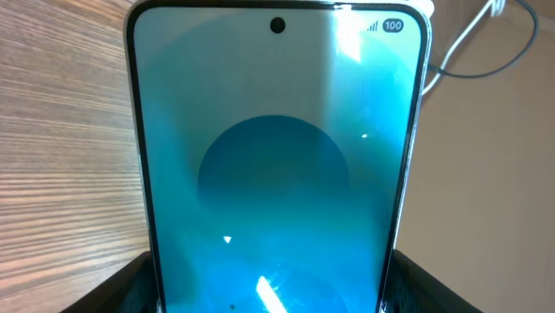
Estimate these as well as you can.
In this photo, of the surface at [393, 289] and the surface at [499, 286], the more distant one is the surface at [499, 286].
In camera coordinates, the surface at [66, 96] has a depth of 8.0in.
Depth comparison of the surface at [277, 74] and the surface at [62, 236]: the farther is the surface at [62, 236].
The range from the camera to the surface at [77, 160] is 9.3in.
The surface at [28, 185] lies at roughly 8.8in from the camera.
